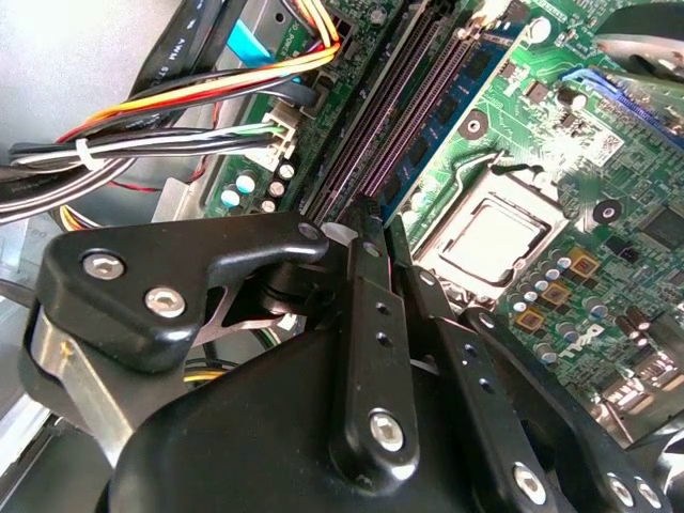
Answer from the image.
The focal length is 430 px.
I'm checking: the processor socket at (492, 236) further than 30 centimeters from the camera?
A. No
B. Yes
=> A
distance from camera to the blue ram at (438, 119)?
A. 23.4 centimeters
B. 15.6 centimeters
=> B
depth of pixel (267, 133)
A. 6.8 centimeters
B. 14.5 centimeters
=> B
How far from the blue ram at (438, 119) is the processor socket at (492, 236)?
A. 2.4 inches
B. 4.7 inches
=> A
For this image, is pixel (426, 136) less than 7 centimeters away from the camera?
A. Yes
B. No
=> B
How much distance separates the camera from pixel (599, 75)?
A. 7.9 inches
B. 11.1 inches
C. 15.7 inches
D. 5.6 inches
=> D
